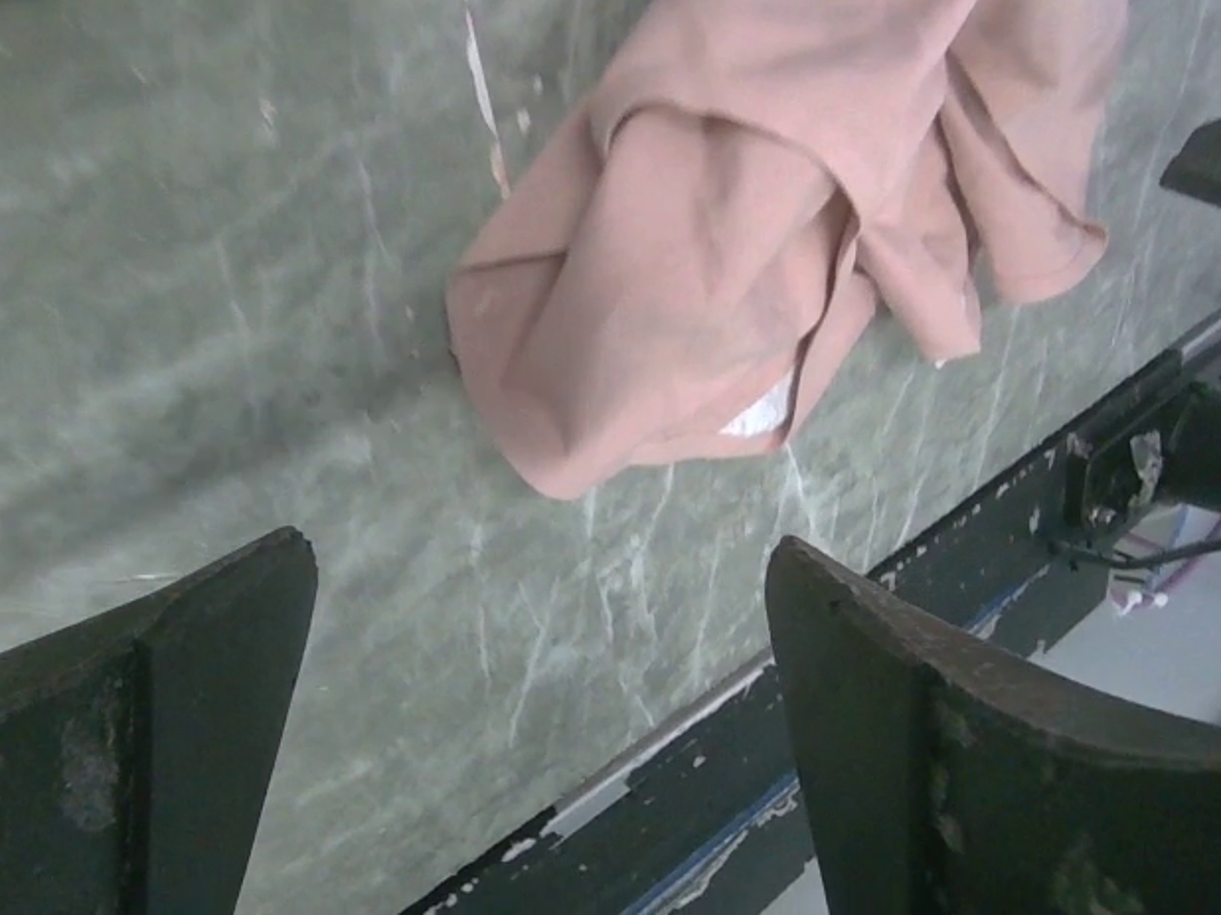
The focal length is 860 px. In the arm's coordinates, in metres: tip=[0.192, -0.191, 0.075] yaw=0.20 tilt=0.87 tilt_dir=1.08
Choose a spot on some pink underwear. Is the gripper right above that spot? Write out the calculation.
Pink underwear: pixel (785, 224)
Where the gripper would land: (379, 462)
Gap right in the picture ≈ 0.072 m
Gap up in the picture ≈ 0.055 m
Picture right, in the arm's axes = (cos(yaw), sin(yaw)) = (cos(0.20), sin(0.20)) = (0.980, 0.199)
Picture up, in the arm's axes = (-sin(yaw), cos(yaw)) = (-0.199, 0.980)
Move = gap right * picture right + gap up * picture up = 0.072 * (0.980, 0.199) + 0.055 * (-0.199, 0.980) = (0.060, 0.068) m
Goal = tip + move = (0.192, -0.191) + (0.060, 0.068) = (0.252, -0.123) m
Distance to move = sqrt(0.060^2 + 0.068^2) = 0.091 m
Lined up (within 0.02 m)? 0.091 >= 0.02, so no
